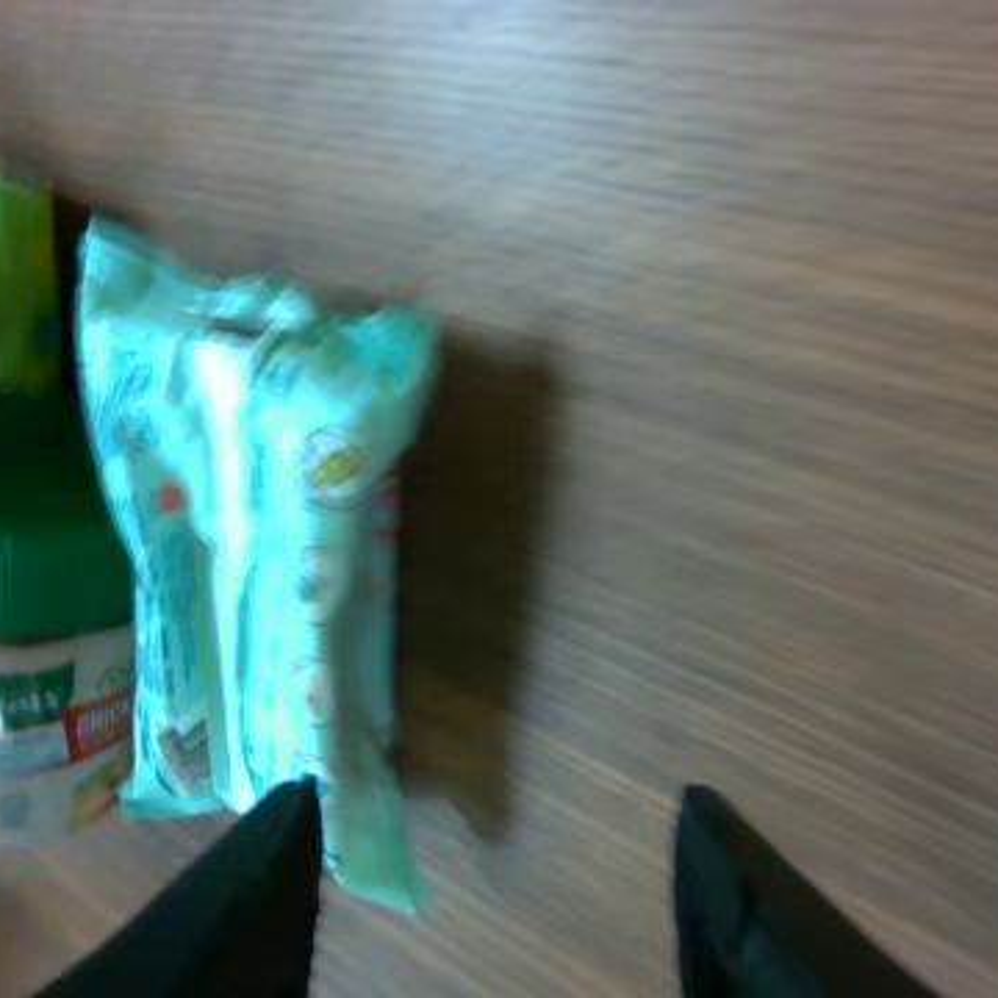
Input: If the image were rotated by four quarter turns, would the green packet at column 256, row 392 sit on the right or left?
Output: Left.
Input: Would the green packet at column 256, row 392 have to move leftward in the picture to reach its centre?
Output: No.
